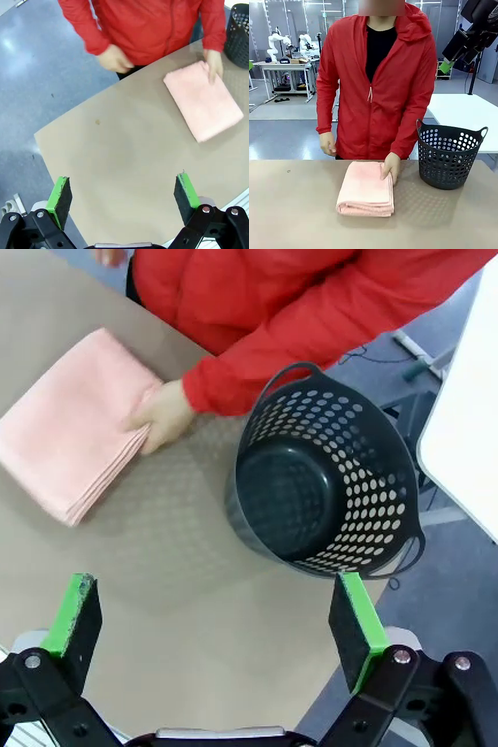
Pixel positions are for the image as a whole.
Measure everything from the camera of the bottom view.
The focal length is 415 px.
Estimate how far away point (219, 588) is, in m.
0.634
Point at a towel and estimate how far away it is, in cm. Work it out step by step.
Location: (70, 422)
Endpoints: (23, 488), (141, 363)
Apparent size = √((141 − 23)² + (488 − 363)²) = 172 px
True size ≈ 26.2 cm
Depth = focal length × true size / apparent size = 415 × 26.2 / 172 = 63.2 cm
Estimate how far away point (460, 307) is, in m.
2.002
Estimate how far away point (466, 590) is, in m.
1.660
